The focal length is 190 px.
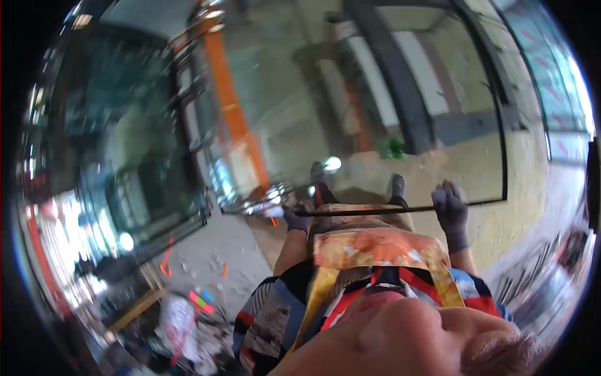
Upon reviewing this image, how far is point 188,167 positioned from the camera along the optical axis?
1201 mm

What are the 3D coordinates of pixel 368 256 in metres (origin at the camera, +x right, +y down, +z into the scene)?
(0.075, 0.089, 0.223)

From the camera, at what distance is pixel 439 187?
423 millimetres

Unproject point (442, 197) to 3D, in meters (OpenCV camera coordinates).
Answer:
(0.348, 0.030, 0.410)

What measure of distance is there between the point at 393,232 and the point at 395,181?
0.984 metres

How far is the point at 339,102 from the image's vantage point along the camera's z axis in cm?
118.8

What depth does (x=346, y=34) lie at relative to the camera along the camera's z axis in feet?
2.457

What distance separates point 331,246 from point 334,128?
111.2cm

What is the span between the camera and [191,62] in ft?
3.251

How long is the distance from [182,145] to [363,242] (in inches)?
53.35

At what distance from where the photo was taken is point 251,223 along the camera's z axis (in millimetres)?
1357

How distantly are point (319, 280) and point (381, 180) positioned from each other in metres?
1.102

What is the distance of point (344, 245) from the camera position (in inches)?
10.02

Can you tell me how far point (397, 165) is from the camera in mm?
1175

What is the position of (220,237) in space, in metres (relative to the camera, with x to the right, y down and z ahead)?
(-0.697, 0.419, 1.384)

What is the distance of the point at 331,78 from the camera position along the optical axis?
3.754ft
